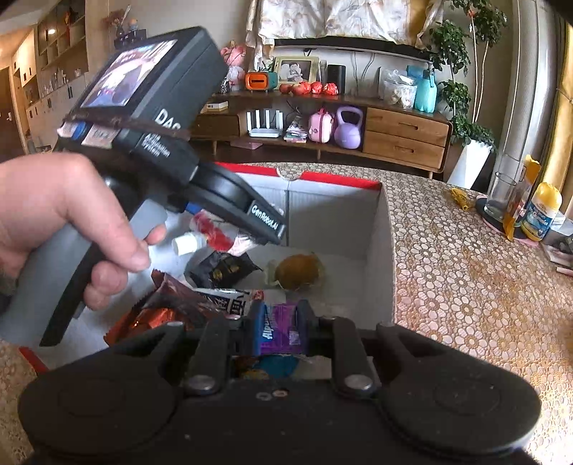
Input: I'm trying to figure out if the surface at (336, 27) or the surface at (153, 171) is closer to the camera. Which? Reply in plain English.
Output: The surface at (153, 171) is closest.
Input: What depth would a depth sensor at the camera report for the surface at (246, 53)? Reply in plain English.
Output: Close to 151.7 centimetres.
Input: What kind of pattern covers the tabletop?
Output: A small floral-like pattern
Input: Depth to the point at (281, 331), please. Reply in plain English.
Output: Roughly 11.5 centimetres.
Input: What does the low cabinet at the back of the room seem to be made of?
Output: It seems to be made of wood.
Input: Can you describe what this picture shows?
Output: A hand holds a dark handheld device over an open white box of wrapped items on a patterned table, with a wooden cabinet and plants in the background.
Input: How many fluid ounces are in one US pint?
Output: 16 fluid ounces
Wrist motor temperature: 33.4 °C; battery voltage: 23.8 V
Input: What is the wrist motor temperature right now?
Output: The wrist motor temperature is 33.4 °C.
Input: Which sits further from the lens, the surface at (481, 114) or the surface at (312, 241)? Reply in plain English.
Output: I'd go with the surface at (481, 114).
